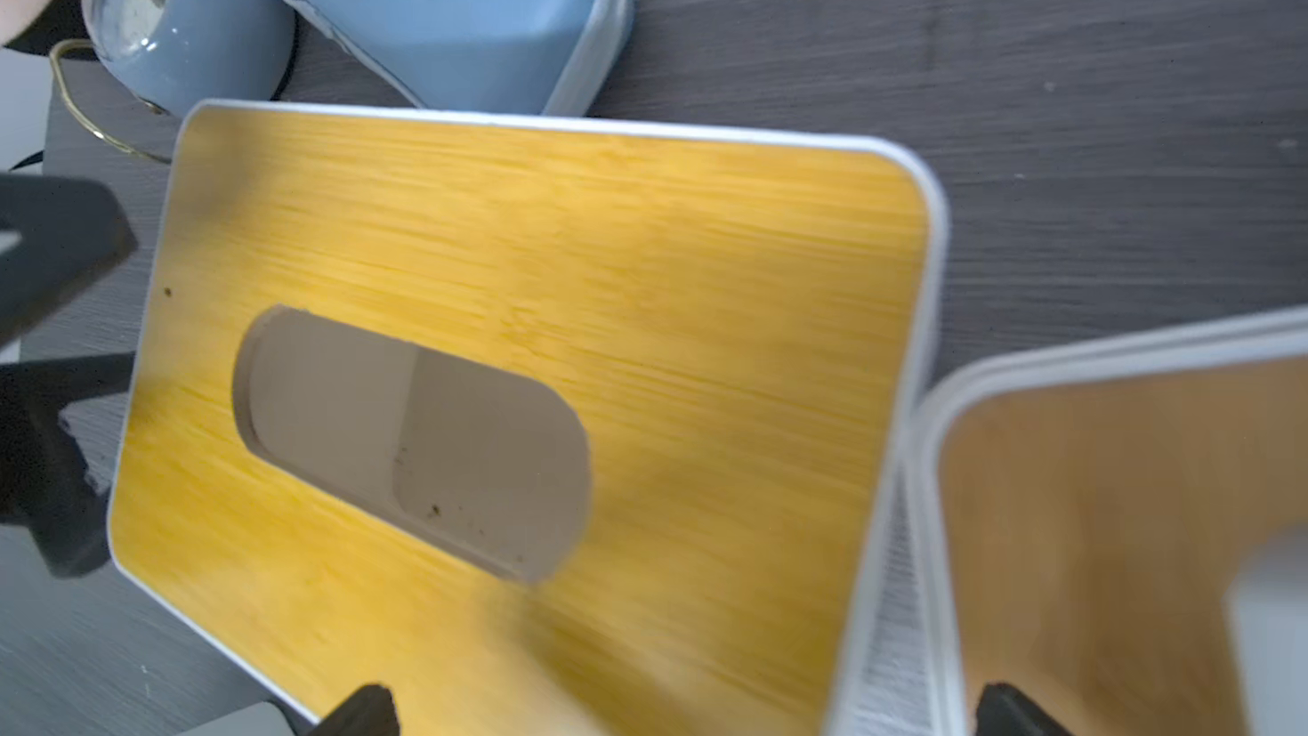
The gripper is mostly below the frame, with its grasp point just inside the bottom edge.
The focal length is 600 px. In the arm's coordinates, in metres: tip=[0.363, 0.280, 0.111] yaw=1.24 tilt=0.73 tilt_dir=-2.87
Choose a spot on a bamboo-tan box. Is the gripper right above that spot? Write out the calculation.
Bamboo-tan box: pixel (1167, 480)
Spot straight below the gripper: (698, 711)
Gap right in the image ≈ 0.069 m
Gap up in the image ≈ 0.034 m
Image right, in the arm's axes = (cos(yaw), sin(yaw)) = (cos(1.24), sin(1.24)) = (0.325, 0.946)
Image up, in the arm's axes = (-sin(yaw), cos(yaw)) = (-0.946, 0.325)
Move = gap right · image right + gap up · image up = 0.069 · (0.325, 0.946) + 0.034 · (-0.946, 0.325) = (-0.010, 0.076) m
Goal = tip + move = (0.363, 0.280) + (-0.010, 0.076) = (0.353, 0.356) m
Distance to move = √((-0.010)² + 0.076²) = 0.077 m
Lined up (within 0.02 m)? 0.077 ≥ 0.02, so no
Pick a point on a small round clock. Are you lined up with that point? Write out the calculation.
Small round clock: pixel (168, 8)
Spot straight below the gripper: (698, 711)
Gap right in the image ≈ -0.275 m
Gap up in the image ≈ 0.219 m
Image right, in the arm's axes = (cos(yaw), sin(yaw)) = (cos(1.24), sin(1.24)) = (0.325, 0.946)
Image up, in the arm's axes = (-sin(yaw), cos(yaw)) = (-0.946, 0.325)
Move = gap right · image right + gap up · image up = -0.275 · (0.325, 0.946) + 0.219 · (-0.946, 0.325) = (-0.297, -0.189) m
Goal = tip + move = (0.363, 0.280) + (-0.297, -0.189) = (0.066, 0.091) m
Distance to move = √((-0.297)² + (-0.189)²) = 0.352 m
Lined up (within 0.02 m)? 0.352 ≥ 0.02, so no
